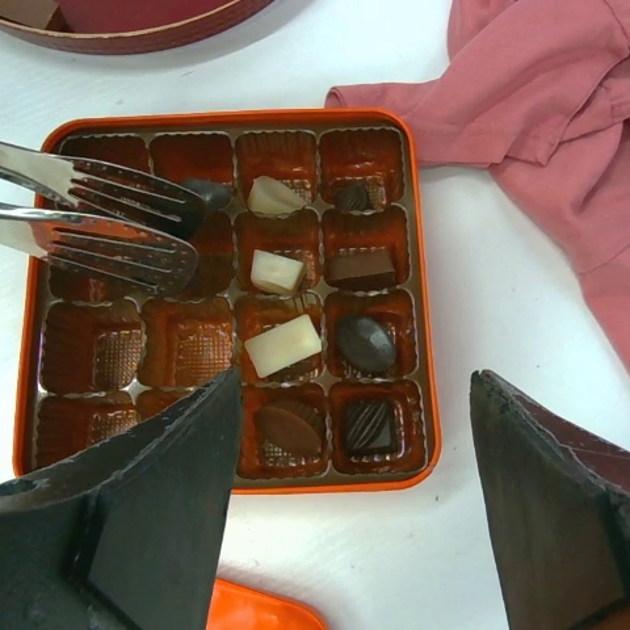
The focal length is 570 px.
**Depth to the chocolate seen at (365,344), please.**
287 mm

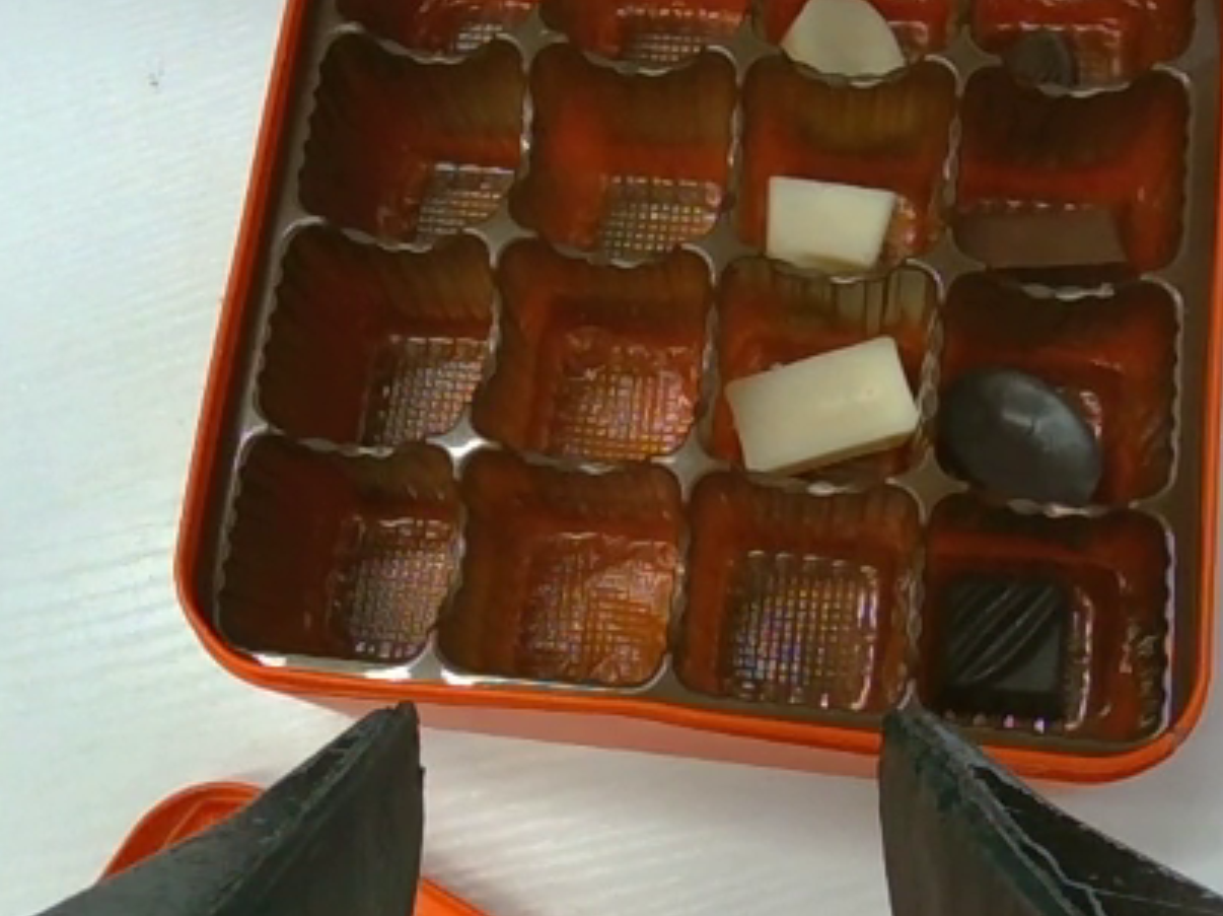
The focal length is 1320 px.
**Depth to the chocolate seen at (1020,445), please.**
263 mm

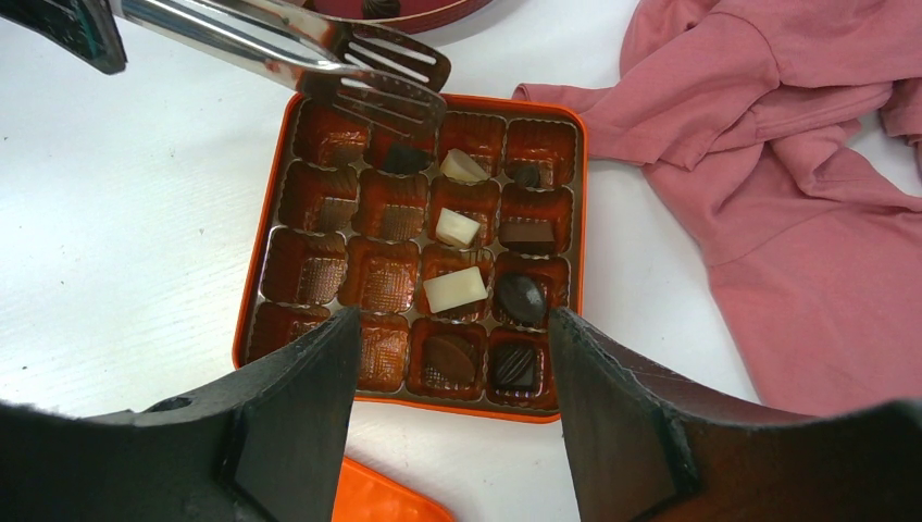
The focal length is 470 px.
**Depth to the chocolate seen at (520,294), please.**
285 mm

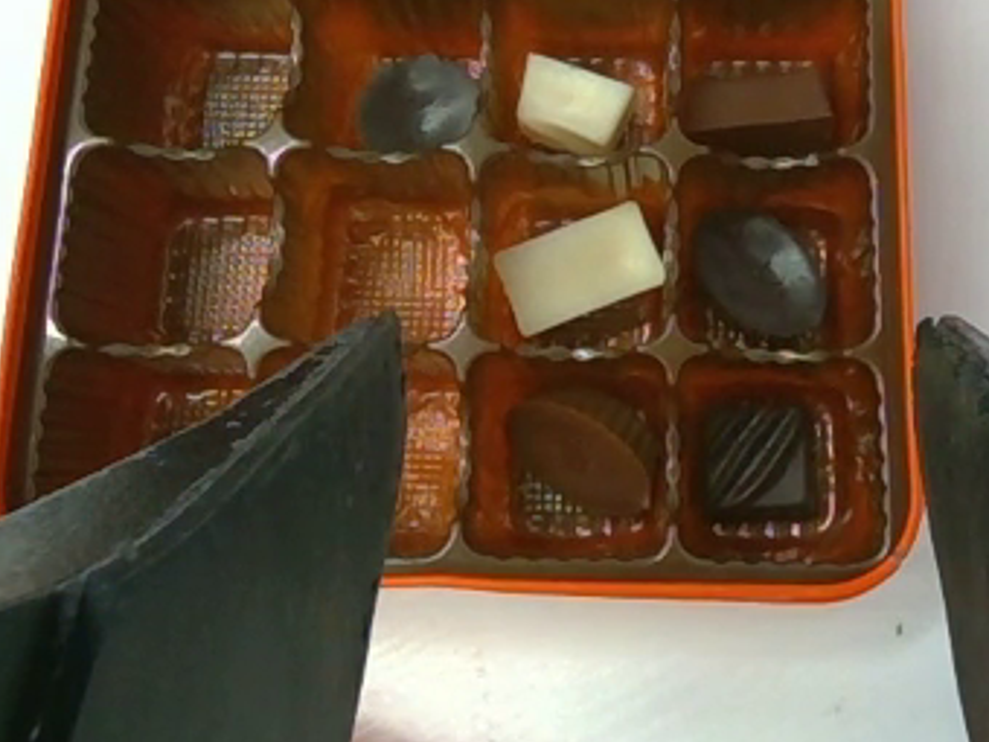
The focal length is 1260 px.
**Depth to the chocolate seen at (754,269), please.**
287 mm

